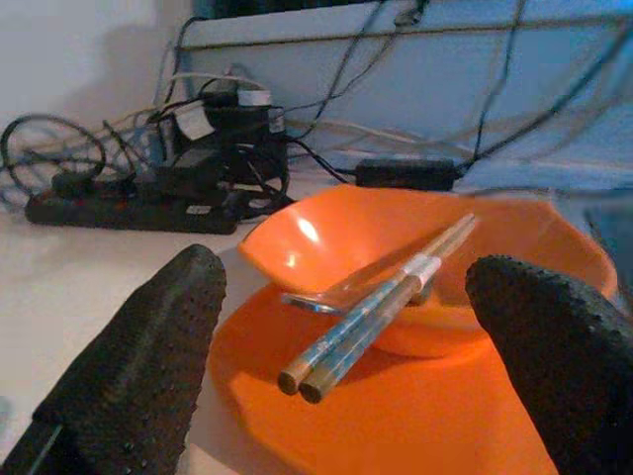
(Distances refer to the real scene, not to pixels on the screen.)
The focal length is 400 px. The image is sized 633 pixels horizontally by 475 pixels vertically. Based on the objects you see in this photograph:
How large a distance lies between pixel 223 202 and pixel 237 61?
13.62 inches

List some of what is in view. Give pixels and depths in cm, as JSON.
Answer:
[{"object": "chopsticks", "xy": [367, 315], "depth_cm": 13.6}]

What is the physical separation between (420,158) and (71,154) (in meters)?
0.480

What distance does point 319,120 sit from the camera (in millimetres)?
608

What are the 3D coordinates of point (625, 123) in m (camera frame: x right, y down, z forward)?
(0.351, -0.132, 0.446)

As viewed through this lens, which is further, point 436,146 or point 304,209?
point 436,146

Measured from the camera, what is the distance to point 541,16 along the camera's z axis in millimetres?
434

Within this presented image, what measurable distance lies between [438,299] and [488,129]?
1.086 ft

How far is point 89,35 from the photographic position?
544 millimetres

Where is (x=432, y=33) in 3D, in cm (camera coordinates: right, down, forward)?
(14.4, -25.8, 49.2)

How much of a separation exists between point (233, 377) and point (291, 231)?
11.0 cm

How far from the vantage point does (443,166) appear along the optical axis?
1.695 ft

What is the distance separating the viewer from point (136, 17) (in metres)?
0.601

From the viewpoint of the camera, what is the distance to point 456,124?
522 millimetres

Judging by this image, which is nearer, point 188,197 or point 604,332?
point 604,332

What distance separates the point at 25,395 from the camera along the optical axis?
0.685 ft

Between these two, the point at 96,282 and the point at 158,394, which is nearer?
the point at 158,394

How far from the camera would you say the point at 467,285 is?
0.106 metres
